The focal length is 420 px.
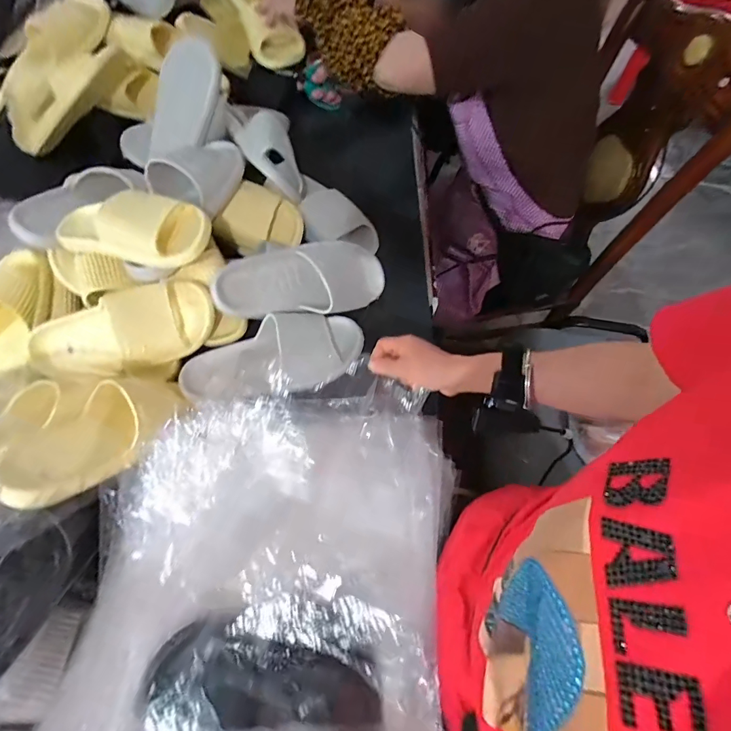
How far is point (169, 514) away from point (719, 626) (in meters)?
0.466

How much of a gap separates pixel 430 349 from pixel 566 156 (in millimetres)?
864

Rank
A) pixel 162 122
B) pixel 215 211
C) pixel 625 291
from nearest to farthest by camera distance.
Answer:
pixel 215 211
pixel 162 122
pixel 625 291

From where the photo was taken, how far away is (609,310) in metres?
1.745

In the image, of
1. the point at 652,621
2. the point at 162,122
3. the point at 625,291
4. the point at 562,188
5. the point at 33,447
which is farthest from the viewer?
the point at 625,291

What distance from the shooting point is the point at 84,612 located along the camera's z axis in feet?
1.415

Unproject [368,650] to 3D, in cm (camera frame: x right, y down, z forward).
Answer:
(0.3, 25.0, 37.2)

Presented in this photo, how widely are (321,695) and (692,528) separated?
32.2cm

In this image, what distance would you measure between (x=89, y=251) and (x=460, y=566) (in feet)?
2.072

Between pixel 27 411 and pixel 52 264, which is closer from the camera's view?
pixel 27 411

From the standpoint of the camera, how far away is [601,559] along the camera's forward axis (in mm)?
182

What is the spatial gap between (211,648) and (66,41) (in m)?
1.018

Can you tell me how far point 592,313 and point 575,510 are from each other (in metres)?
1.794

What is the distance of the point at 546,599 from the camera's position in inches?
7.68

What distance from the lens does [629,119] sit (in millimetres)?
900

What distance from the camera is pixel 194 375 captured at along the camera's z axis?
1.986ft

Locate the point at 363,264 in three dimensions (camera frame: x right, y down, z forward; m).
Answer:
(-0.004, -0.158, 0.665)

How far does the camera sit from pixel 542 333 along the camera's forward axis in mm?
995

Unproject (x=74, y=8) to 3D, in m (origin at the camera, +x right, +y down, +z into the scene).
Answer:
(-0.539, -0.663, 0.787)

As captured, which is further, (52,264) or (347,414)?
(52,264)

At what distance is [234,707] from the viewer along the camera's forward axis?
337 mm

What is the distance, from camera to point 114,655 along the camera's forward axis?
0.407 m

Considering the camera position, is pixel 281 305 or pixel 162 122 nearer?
pixel 281 305
